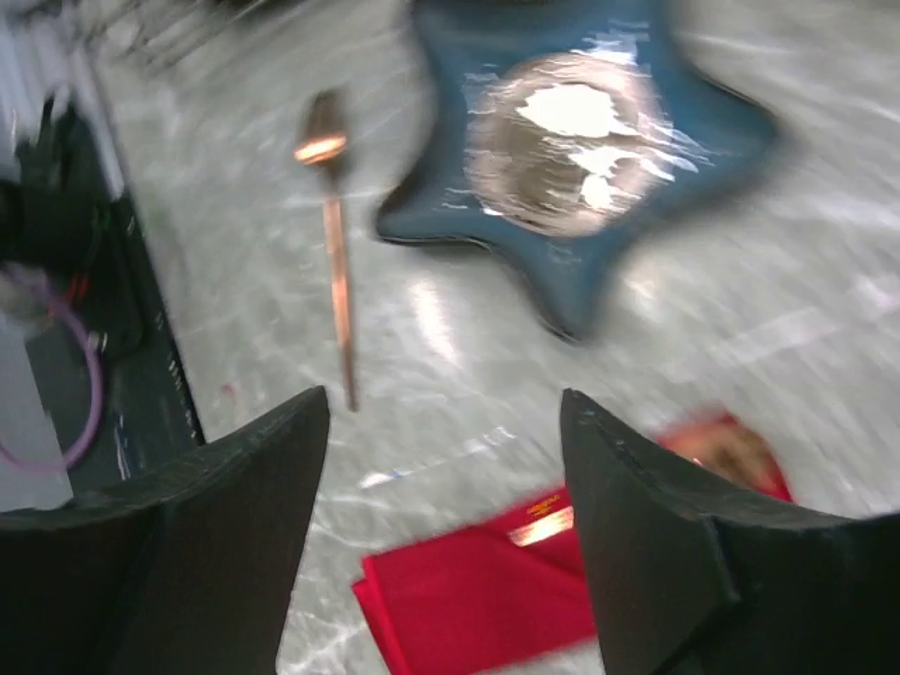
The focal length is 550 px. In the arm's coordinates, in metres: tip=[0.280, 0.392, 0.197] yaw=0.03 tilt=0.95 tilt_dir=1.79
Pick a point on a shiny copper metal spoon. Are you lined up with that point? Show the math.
Shiny copper metal spoon: at (324, 132)
Where the gripper would land, going straight down: (535, 381)
Offset right in the picture ≈ -0.134 m
Offset up in the picture ≈ 0.160 m
Picture right, in the arm's axes = (cos(yaw), sin(yaw)) = (cos(0.03), sin(0.03)) = (1.000, 0.030)
Picture up, in the arm's axes = (-sin(yaw), cos(yaw)) = (-0.030, 1.000)
Move = offset right × picture right + offset up × picture up = -0.134 × (1.000, 0.030) + 0.160 × (-0.030, 1.000) = (-0.139, 0.156) m
Target = tip + move = (0.280, 0.392) + (-0.139, 0.156) = (0.141, 0.548) m
Length of the move = √((-0.139)² + 0.156²) = 0.209 m
Lined up (within 0.02 m)? 0.209 ≥ 0.02, so no
